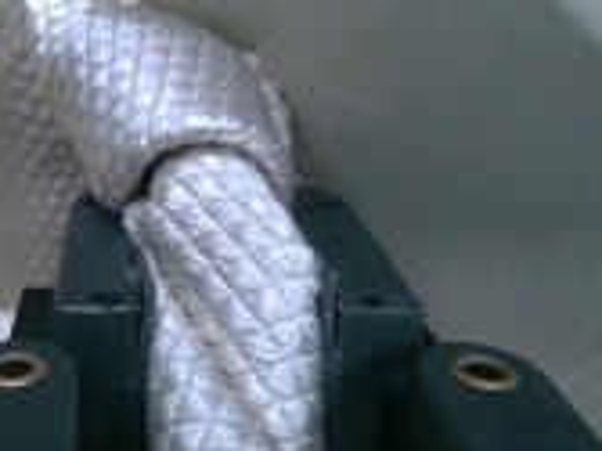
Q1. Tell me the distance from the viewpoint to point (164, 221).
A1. Its depth is about 8.9 cm.

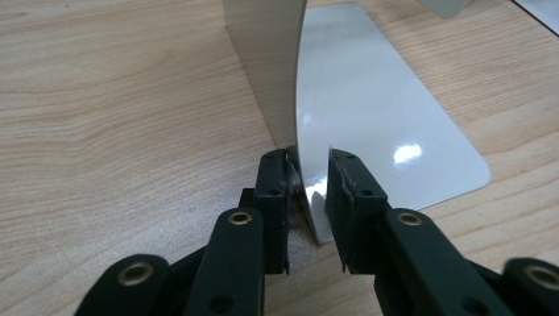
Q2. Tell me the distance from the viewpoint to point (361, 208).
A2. Its depth is about 7.1 cm.

